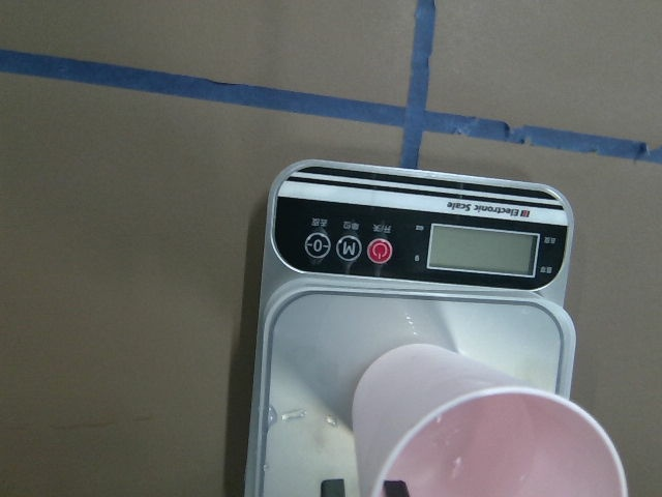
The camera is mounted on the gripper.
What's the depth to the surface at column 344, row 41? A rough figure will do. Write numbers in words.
twenty-three centimetres
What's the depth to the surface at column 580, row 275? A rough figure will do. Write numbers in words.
twenty-six centimetres
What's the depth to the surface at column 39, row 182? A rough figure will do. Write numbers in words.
twenty-two centimetres
